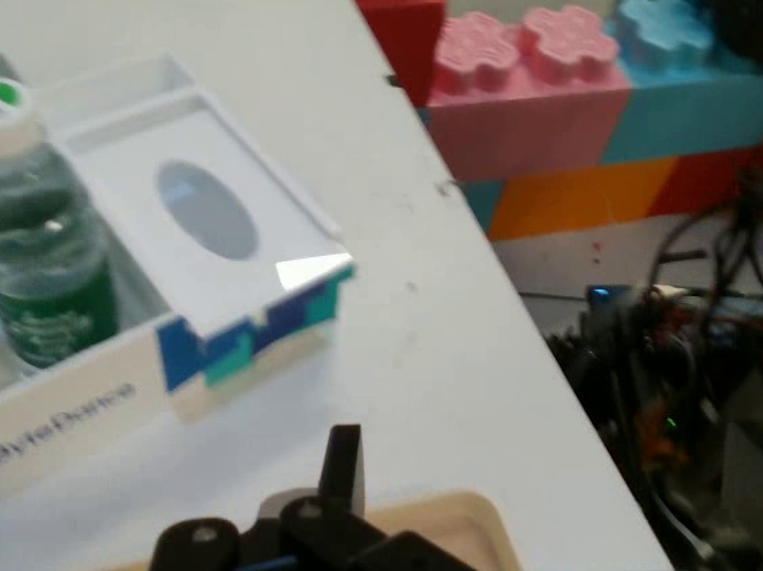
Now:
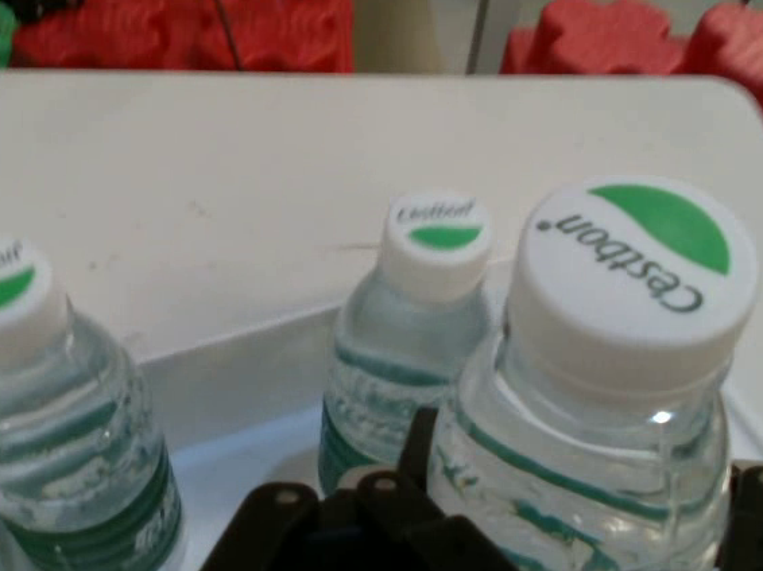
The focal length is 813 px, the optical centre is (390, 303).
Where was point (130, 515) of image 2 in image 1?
out of view
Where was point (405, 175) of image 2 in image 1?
[51, 45]
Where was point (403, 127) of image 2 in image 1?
[50, 8]
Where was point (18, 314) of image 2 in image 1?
out of view
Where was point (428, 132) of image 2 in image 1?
[72, 11]
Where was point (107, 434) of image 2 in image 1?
out of view
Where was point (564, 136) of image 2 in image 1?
[190, 5]
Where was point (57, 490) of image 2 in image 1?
out of view
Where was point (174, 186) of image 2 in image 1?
out of view
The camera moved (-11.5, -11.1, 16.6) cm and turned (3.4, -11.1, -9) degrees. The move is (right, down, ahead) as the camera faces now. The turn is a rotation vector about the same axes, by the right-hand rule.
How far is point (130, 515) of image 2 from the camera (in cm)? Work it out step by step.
Match in image 1: out of view, so can't triangulate
Depth by eye ≈ 28.2 cm
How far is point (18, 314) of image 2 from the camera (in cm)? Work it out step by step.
Match in image 1: out of view, so can't triangulate
Depth by eye ≈ 20.7 cm
